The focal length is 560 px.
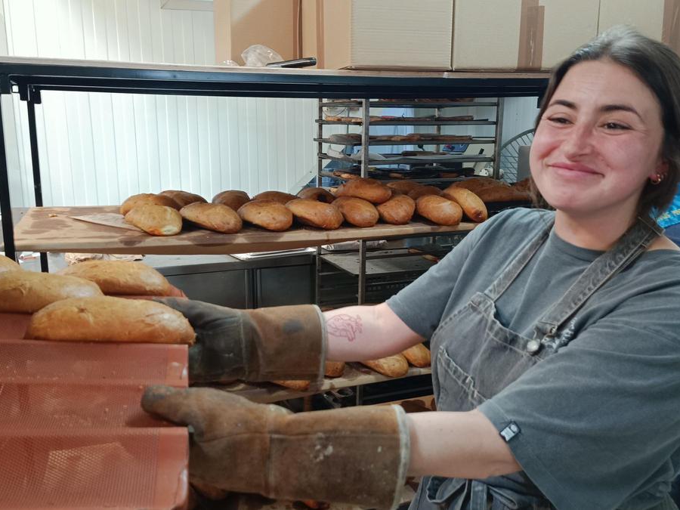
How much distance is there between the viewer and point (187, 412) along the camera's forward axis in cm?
76

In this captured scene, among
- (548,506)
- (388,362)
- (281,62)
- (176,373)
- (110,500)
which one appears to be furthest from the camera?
(388,362)

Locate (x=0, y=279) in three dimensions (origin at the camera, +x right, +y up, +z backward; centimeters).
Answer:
(-66, -5, -105)

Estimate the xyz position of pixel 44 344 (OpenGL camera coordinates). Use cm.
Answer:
(-47, -14, -87)

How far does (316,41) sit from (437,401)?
5.28ft

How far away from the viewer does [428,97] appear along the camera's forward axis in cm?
299

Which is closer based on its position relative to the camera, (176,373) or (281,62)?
(176,373)

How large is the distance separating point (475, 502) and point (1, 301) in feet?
3.23

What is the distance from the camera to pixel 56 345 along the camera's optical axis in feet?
2.86

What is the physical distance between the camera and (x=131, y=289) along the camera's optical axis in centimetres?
122

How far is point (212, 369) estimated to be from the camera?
4.20 feet

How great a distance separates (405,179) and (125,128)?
2.52 meters

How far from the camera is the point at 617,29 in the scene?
1.11 metres

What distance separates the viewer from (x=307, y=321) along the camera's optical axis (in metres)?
1.32

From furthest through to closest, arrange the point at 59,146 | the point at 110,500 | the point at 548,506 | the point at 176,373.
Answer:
the point at 59,146 > the point at 548,506 > the point at 176,373 > the point at 110,500

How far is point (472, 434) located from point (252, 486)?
0.35 meters

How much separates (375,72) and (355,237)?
25.7 inches

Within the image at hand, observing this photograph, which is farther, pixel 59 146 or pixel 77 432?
pixel 59 146

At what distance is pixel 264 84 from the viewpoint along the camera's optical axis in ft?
7.15

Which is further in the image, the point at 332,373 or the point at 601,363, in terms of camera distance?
the point at 332,373

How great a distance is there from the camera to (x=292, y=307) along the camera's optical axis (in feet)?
4.57

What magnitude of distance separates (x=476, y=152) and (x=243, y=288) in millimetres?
2401

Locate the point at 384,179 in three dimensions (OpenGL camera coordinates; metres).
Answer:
(0.25, 0.43, -3.20)
